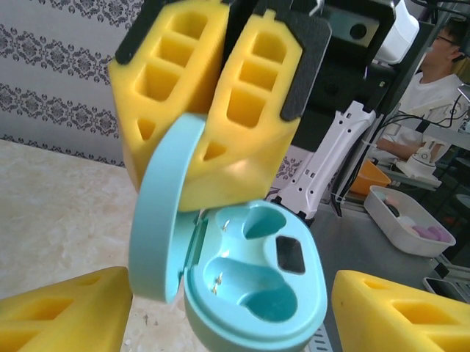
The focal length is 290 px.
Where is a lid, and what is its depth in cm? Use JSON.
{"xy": [157, 252], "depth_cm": 6.1}
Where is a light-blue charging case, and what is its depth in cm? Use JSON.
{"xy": [240, 308], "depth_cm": 7.0}
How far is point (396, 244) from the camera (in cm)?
74.8
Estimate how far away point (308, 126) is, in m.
0.144
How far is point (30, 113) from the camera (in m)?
0.717
